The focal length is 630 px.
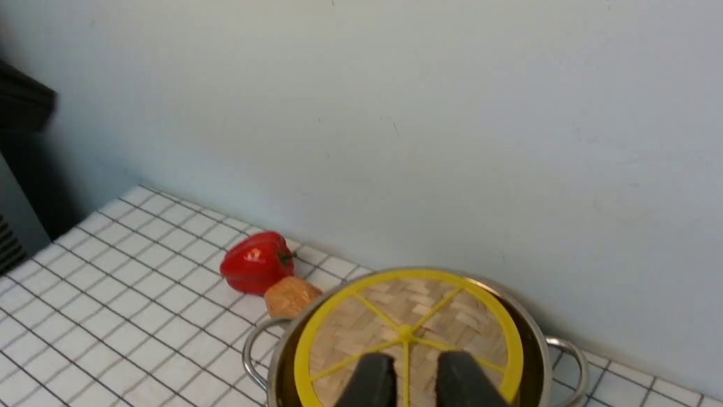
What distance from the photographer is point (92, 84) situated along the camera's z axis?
3.206 feet

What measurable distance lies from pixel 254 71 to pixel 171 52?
13.9 centimetres

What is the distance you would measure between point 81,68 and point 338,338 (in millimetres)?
605

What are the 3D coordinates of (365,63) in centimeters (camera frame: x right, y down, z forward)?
(0.4, -13.8, 63.7)

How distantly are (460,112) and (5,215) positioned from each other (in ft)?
2.648

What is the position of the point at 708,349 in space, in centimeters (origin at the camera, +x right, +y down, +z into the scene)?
(33.3, 13.9, 59.1)

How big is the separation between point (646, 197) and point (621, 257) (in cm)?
7.6

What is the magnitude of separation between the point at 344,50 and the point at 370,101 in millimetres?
57

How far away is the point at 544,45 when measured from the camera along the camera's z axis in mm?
514

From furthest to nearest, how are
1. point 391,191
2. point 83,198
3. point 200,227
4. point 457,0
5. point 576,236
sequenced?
point 83,198 → point 200,227 → point 391,191 → point 576,236 → point 457,0

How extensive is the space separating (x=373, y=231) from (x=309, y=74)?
0.213 meters

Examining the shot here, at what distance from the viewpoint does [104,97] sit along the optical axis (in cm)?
97.8

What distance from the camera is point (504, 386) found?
22.06 inches

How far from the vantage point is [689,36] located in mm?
445

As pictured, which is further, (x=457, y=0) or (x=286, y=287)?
(x=286, y=287)

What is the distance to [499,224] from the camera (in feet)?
2.155

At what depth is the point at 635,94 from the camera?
1.614 feet

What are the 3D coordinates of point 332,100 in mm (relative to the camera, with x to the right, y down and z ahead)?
(-31, -111, 695)

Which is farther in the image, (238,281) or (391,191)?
(238,281)

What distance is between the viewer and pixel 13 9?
3.208 feet

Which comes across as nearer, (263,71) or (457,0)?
(457,0)

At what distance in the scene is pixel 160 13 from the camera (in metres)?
0.780

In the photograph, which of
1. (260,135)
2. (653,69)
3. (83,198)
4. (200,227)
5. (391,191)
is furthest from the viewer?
(83,198)
